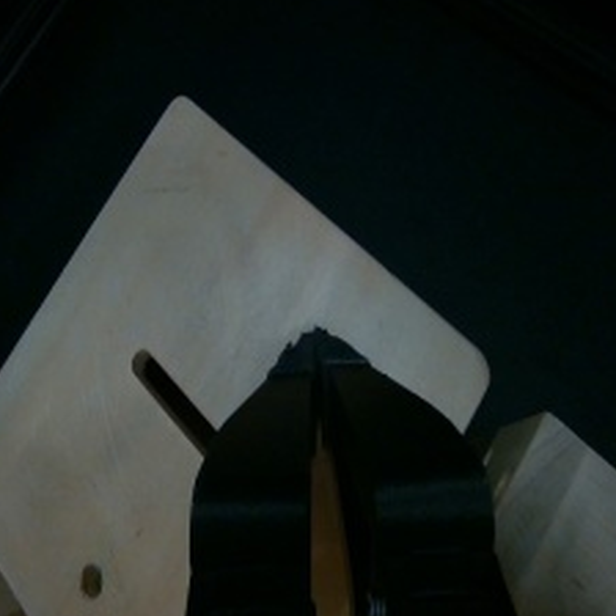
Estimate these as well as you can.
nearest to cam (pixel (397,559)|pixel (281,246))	Pixel (397,559).
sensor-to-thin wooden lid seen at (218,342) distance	0.17 meters.
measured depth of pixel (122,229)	0.19 meters.
